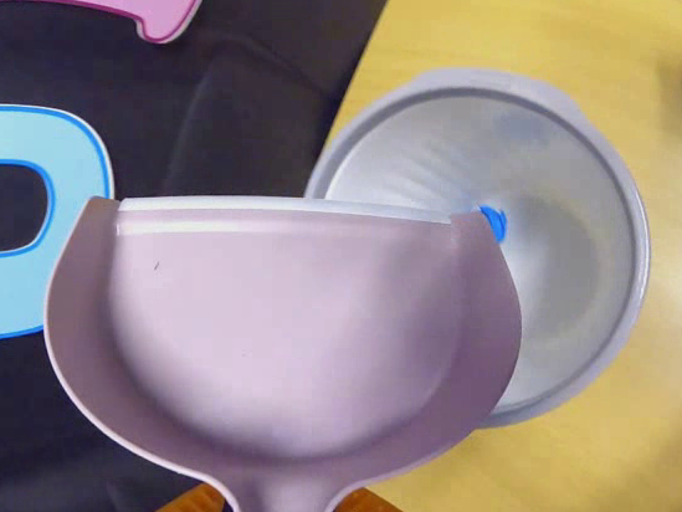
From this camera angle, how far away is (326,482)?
104 mm

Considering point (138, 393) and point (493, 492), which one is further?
point (493, 492)

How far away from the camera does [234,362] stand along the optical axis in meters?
0.15

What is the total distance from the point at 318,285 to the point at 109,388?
98mm

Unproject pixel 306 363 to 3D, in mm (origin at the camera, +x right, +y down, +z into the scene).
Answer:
(-13, 48, 152)

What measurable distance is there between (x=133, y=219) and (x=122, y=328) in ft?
0.20

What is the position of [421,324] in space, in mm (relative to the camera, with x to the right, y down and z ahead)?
(35, 32, 164)

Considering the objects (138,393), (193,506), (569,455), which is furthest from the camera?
(569,455)

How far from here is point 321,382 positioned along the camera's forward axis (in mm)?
149

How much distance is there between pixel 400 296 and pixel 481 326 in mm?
37

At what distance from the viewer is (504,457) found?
0.41 m

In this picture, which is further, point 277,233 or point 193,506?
point 277,233

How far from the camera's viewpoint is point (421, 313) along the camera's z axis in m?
0.17

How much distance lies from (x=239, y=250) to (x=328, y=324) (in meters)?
0.05

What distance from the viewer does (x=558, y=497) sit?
357mm

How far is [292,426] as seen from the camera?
0.14 metres

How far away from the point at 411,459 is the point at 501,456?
0.41 m

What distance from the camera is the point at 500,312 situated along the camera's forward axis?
0.482 ft

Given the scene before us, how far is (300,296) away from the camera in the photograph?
0.539 ft

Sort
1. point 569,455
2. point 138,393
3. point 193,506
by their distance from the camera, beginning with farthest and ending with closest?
1. point 569,455
2. point 138,393
3. point 193,506

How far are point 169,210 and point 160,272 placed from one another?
3.4cm

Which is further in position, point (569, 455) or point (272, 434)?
point (569, 455)

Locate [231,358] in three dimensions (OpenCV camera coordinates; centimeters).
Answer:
(-4.3, 4.6, 14.9)
